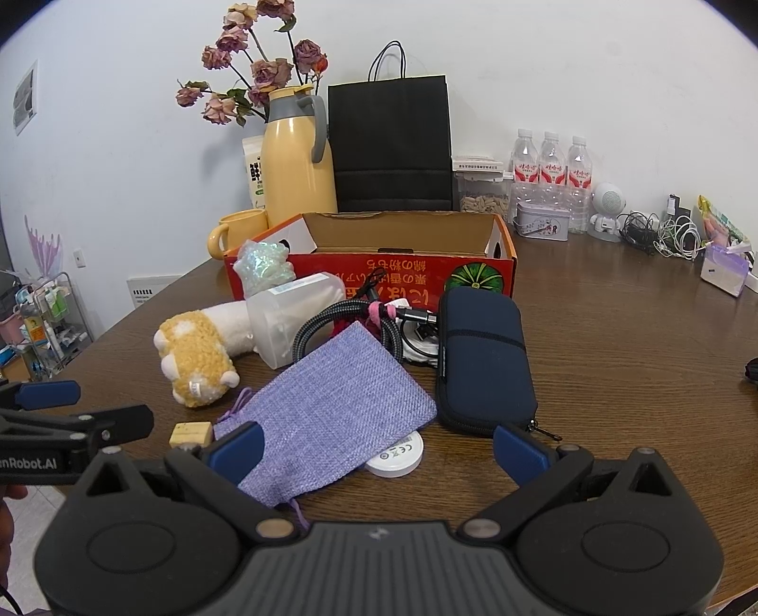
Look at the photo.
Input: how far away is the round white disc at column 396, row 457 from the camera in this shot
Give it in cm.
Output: I'd estimate 20.6 centimetres.
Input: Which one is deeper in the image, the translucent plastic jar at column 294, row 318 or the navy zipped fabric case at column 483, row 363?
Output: The translucent plastic jar is the farther one.
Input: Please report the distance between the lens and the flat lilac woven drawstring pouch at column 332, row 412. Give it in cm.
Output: Close to 22.7 centimetres.
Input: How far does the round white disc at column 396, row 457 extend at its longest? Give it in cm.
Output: 3.5 centimetres or so.
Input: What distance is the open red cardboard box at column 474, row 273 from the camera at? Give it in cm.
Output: About 32.5 centimetres from the camera.
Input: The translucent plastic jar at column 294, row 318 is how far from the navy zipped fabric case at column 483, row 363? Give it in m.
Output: Roughly 0.157 metres.
